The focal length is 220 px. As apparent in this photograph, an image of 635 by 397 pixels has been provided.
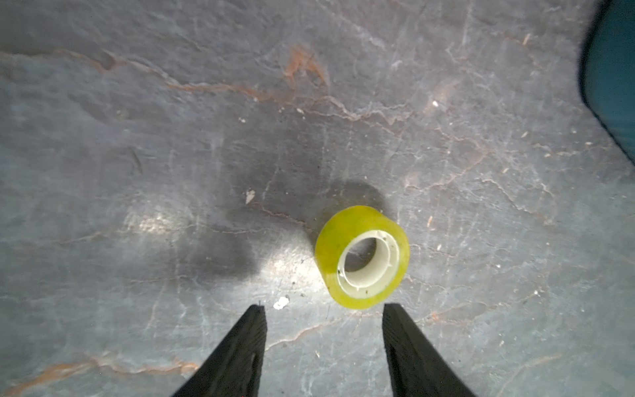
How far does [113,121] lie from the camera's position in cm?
8.2

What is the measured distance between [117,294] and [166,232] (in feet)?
0.109

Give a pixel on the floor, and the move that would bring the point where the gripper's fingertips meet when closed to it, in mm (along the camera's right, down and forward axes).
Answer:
[172,138], offset (-59, -71, -7)

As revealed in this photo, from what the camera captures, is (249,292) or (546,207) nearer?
(249,292)

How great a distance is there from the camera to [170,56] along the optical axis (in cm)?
8.2

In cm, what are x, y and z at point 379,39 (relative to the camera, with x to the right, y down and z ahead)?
(2.8, -6.7, 10.4)

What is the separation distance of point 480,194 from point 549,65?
0.087m

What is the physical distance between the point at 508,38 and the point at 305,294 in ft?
0.590

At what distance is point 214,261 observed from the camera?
106mm

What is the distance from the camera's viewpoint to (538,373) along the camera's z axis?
253mm

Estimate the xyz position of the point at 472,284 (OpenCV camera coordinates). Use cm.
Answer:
(11.9, 6.7, 17.4)

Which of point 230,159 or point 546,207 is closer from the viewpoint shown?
point 230,159

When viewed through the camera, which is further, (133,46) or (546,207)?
(546,207)

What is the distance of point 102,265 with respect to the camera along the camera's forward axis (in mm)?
92

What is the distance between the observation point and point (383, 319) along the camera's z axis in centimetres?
9.9

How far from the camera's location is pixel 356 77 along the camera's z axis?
10.5 centimetres

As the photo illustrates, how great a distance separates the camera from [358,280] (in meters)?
0.122

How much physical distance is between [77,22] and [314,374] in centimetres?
19.4
